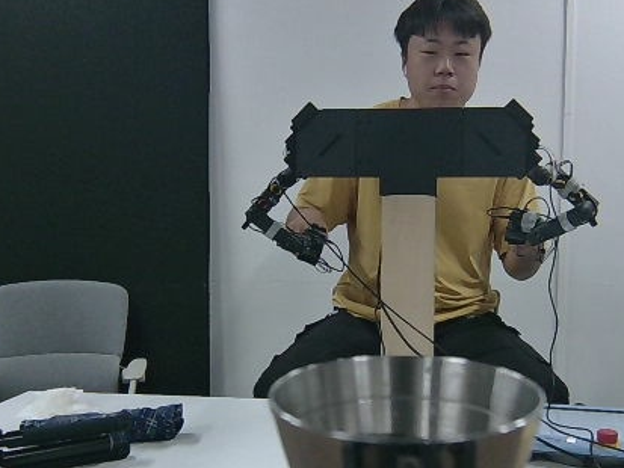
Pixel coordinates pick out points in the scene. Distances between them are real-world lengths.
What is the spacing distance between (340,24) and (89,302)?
50.39 inches

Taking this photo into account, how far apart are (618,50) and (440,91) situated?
1.154 metres

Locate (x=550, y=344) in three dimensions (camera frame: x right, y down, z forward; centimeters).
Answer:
(85.3, 39.6, 245.3)

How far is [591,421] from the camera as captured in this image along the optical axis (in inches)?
42.50

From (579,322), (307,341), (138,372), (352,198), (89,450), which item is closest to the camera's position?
(89,450)

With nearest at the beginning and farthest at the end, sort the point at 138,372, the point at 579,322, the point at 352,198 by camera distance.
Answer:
the point at 352,198 < the point at 138,372 < the point at 579,322

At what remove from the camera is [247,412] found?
1.269m

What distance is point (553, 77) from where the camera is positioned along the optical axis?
2.427 m

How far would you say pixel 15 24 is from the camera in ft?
8.330

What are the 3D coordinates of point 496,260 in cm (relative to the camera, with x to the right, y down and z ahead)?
(65.5, 9.3, 246.7)

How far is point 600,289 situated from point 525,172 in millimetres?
1428

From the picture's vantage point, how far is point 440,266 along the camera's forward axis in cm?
163.7

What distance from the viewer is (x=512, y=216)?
143.7cm

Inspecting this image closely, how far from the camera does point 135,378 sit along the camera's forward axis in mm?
2223

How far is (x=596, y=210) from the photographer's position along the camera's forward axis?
4.069 ft

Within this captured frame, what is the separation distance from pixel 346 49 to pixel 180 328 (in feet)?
3.727

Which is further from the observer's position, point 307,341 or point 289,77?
point 289,77

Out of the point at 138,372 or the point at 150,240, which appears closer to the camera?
the point at 138,372

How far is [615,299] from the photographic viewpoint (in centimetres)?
242.5

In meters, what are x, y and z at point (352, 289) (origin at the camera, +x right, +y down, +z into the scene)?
(0.100, 0.135, 1.711)

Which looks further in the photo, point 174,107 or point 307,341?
point 174,107

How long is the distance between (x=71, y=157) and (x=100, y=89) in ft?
0.835

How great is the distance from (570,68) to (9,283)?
6.855 feet
